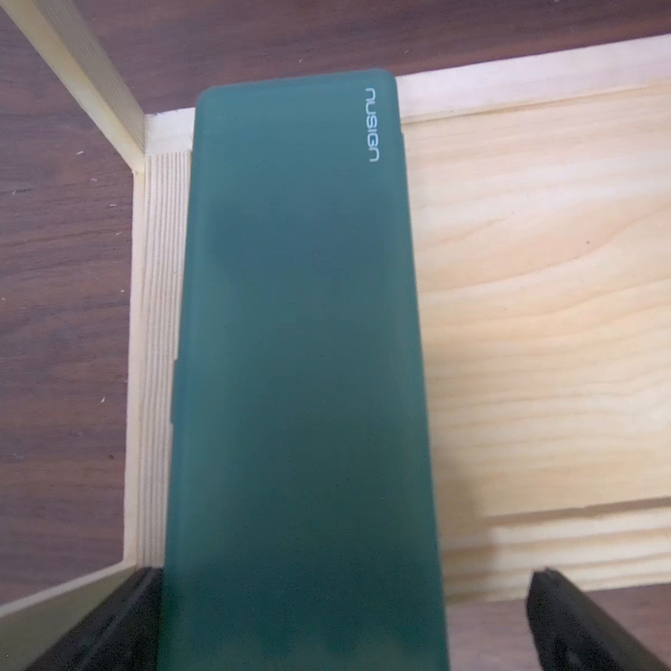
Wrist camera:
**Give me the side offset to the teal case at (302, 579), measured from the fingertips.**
For the teal case at (302, 579): 0.011m left.

